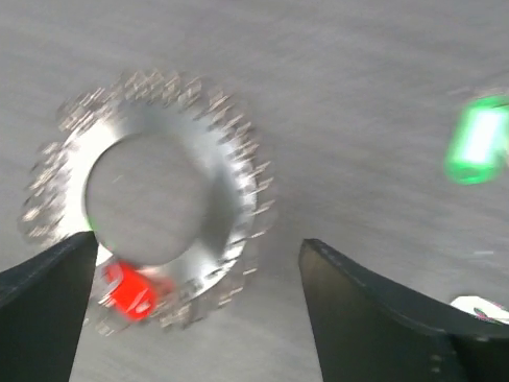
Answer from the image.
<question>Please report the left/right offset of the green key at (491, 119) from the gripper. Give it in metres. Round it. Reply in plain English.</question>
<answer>From here, 0.16m to the right.</answer>
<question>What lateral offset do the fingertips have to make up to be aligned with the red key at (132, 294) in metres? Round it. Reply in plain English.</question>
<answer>Something like 0.04m to the left.</answer>
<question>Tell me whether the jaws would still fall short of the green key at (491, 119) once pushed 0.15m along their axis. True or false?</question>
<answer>False.</answer>
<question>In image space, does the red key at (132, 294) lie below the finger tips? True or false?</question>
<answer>True.</answer>
